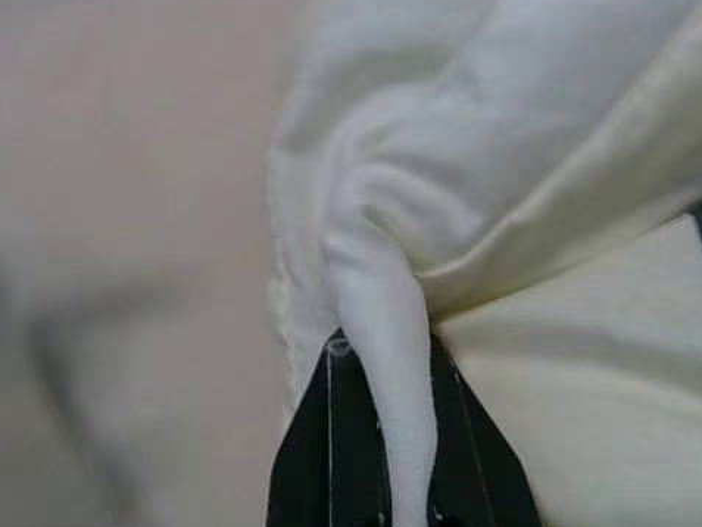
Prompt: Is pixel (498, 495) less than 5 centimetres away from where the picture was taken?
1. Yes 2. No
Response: 2

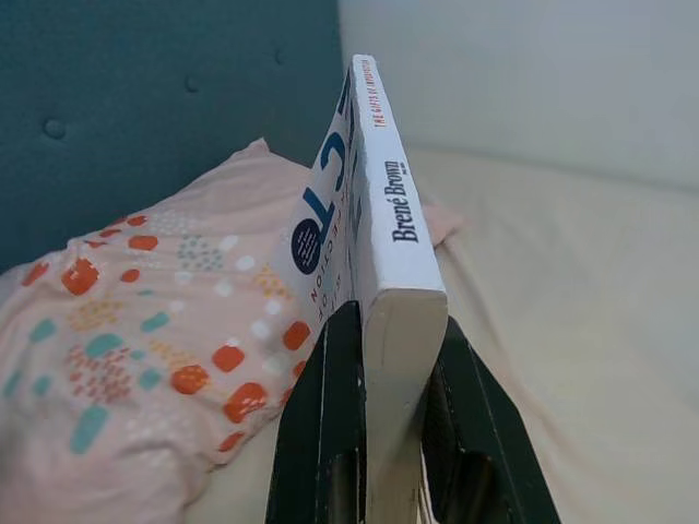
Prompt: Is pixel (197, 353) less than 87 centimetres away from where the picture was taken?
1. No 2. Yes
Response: 2

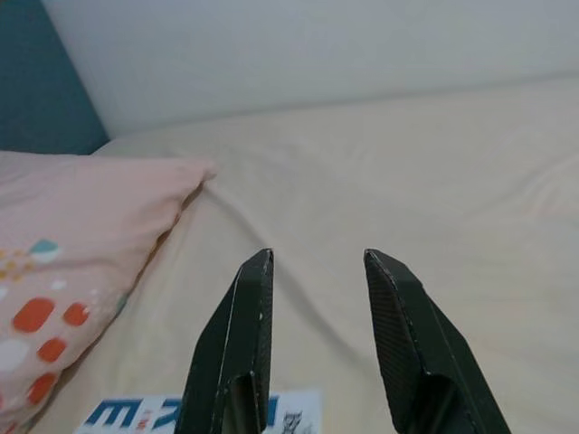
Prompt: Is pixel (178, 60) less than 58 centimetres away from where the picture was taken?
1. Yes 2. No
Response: 2

